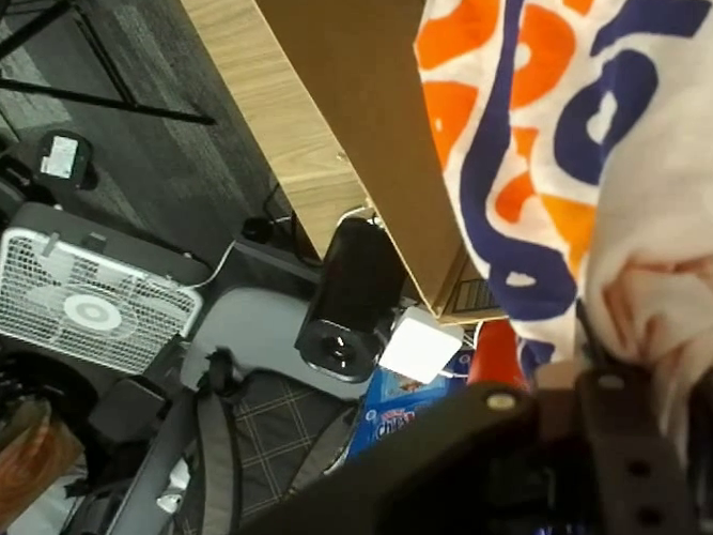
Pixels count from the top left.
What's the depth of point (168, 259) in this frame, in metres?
2.261 metres.

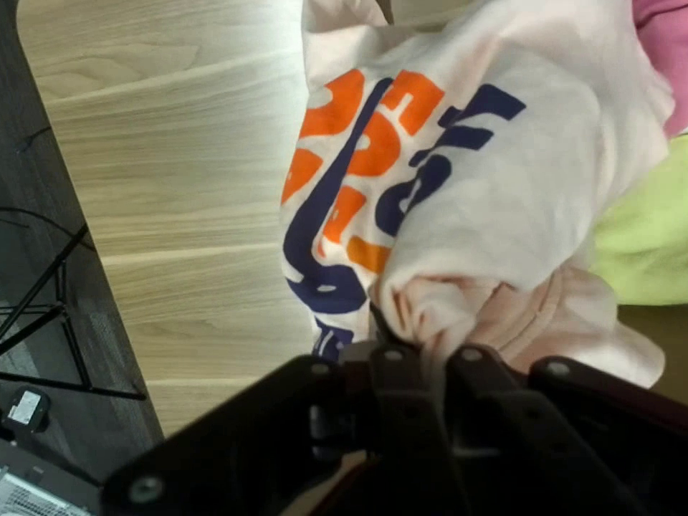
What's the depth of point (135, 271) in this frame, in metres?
0.568 metres.

